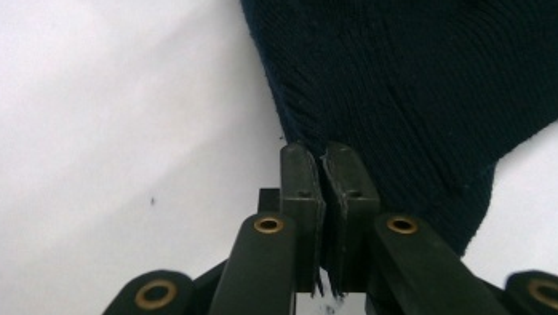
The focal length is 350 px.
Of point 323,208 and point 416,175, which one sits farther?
point 416,175

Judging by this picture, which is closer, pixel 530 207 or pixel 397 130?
pixel 397 130

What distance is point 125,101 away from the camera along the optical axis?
6.13 inches

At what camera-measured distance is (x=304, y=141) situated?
12.3cm

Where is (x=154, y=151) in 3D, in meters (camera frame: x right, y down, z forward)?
(-0.053, -0.003, 0.149)

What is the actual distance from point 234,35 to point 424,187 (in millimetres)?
118

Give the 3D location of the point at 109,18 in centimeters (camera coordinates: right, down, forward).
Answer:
(-8.5, -7.0, 17.2)

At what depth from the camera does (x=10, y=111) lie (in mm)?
147

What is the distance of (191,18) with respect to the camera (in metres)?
0.18

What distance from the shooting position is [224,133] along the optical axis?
0.16 metres

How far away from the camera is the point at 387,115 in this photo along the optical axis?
153mm

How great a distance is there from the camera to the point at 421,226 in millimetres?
73

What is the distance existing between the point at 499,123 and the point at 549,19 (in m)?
0.06

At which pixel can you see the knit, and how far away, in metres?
(421, 61), 0.165 metres

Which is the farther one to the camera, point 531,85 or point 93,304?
point 531,85

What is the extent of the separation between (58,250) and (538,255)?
0.23 metres

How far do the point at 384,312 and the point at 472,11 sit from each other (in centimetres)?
16.8

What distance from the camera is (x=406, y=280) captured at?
0.190ft
